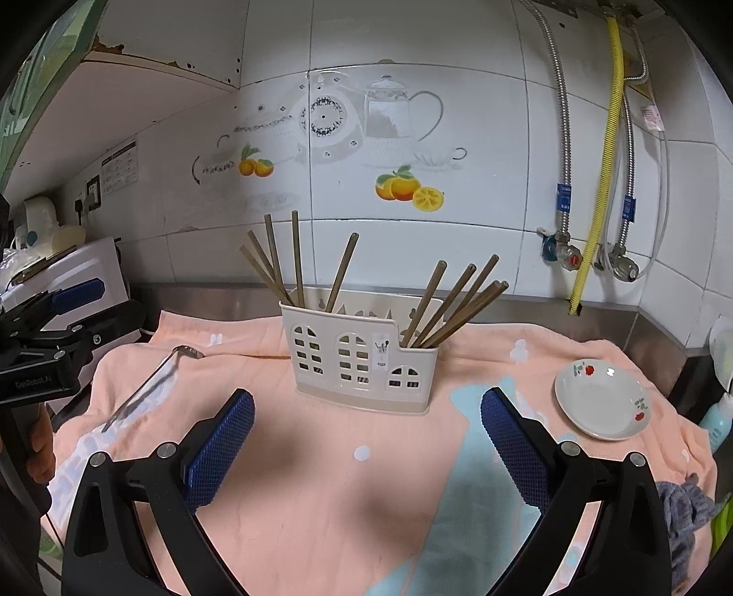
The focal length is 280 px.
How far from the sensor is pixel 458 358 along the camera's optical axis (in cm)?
44.5

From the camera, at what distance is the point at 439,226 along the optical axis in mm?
393

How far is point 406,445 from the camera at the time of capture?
309 mm

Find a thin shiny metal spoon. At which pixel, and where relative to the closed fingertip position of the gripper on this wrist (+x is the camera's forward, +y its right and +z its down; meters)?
(188, 350), offset (0.292, -0.312, 0.031)

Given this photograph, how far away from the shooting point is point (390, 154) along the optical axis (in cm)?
35.6

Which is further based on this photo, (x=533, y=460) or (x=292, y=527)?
(x=292, y=527)

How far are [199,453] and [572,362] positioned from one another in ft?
1.65

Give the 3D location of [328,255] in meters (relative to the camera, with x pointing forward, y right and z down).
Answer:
(0.438, -0.059, -0.090)

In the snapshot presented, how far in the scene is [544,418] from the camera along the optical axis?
0.32 m

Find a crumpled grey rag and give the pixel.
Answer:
[685, 502]

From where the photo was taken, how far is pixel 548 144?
0.30m

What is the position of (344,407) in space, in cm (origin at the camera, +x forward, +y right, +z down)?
(36.6, -2.9, 12.9)

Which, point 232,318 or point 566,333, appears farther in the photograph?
point 232,318

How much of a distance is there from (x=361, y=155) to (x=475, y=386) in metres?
0.38

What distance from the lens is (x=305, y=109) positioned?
0.34 meters

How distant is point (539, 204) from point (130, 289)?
0.85 metres

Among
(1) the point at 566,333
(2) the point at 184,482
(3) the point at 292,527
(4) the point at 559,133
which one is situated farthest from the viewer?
(1) the point at 566,333

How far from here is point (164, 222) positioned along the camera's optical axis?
44.6cm

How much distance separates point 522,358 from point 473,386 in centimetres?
11.0
